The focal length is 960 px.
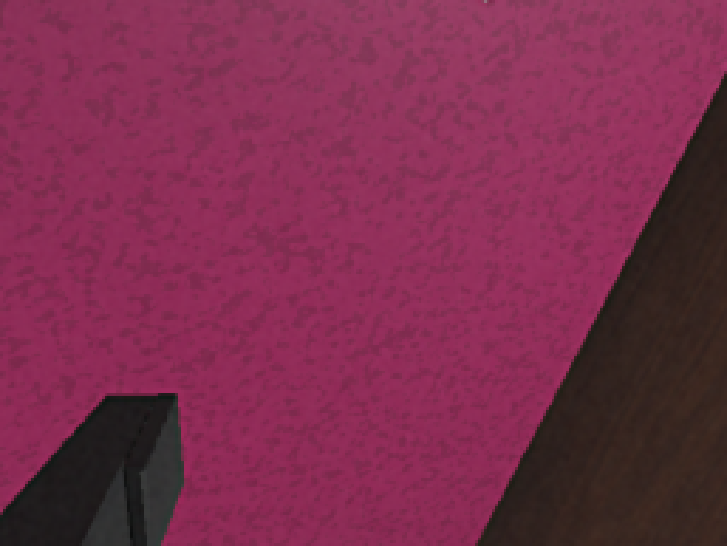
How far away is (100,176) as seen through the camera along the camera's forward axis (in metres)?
0.382

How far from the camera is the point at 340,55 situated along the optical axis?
386 millimetres

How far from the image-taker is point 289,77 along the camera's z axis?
0.384 metres

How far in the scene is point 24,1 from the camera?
321mm

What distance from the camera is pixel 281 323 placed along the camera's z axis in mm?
482

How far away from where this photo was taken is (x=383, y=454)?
23.55 inches

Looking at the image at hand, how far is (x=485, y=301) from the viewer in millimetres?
538

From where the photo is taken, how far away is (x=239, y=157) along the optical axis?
0.402 metres
